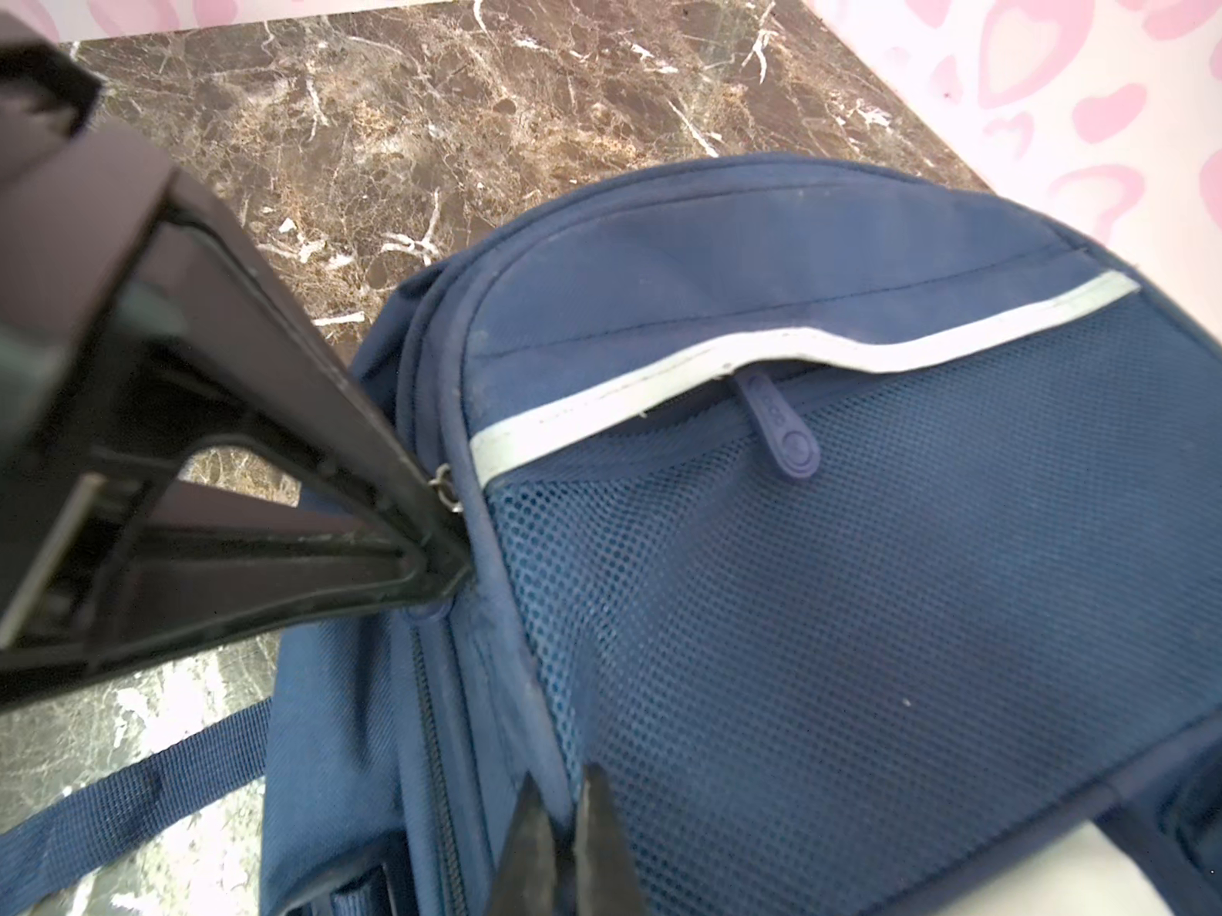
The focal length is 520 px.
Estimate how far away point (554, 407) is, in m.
0.107
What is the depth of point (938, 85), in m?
0.442
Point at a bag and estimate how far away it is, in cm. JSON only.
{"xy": [879, 493], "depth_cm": 13.5}
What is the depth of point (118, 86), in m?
0.330
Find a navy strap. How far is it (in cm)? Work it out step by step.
Location: (108, 817)
Opposite edges: (57, 802), (95, 869)
Size in the image = √((95 - 57)² + (869 - 802)²) = 77 px
Physical size ≈ 2.4 cm
Depth = focal length × physical size / size in the image = 520 × 2.4 / 77 = 16.2 cm
